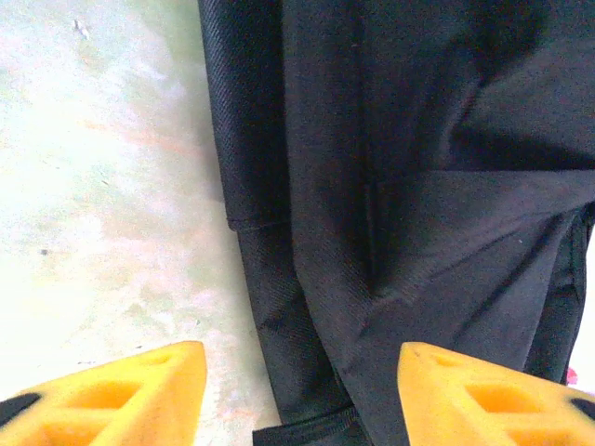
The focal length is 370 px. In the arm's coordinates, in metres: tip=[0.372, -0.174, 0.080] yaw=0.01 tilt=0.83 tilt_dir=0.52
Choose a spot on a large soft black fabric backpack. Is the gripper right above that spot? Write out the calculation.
Large soft black fabric backpack: pixel (368, 101)
Spot straight below the gripper: (189, 281)
Offset right in the picture ≈ 0.036 m
Offset up in the picture ≈ 0.065 m
Picture right, in the arm's axes = (cos(yaw), sin(yaw)) = (cos(0.01), sin(0.01)) = (1.000, 0.010)
Picture up, in the arm's axes = (-sin(yaw), cos(yaw)) = (-0.010, 1.000)
Move = offset right · picture right + offset up · picture up = 0.036 · (1.000, 0.010) + 0.065 · (-0.010, 1.000) = (0.035, 0.065) m
New position = tip + move = (0.372, -0.174) + (0.035, 0.065) = (0.407, -0.109) m
Length of the move = √(0.035² + 0.065²) = 0.074 m
Lined up (within 0.02 m)? 0.074 ≥ 0.02, so no
